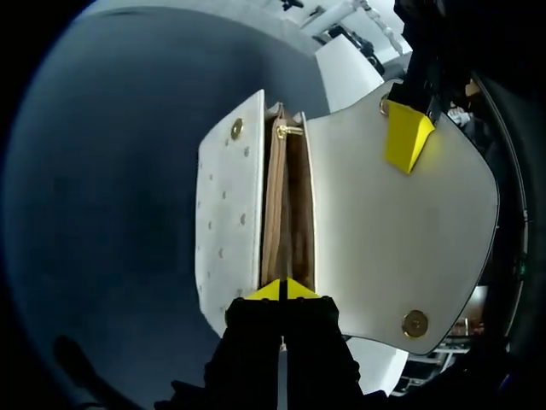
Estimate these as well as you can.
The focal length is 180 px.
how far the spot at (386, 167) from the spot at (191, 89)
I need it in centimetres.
28.4 cm.

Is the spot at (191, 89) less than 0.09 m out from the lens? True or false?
False.

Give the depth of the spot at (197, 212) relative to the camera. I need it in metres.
0.182 m.

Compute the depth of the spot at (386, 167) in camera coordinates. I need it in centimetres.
10.5 cm.

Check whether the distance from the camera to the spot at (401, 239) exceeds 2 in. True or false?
True.

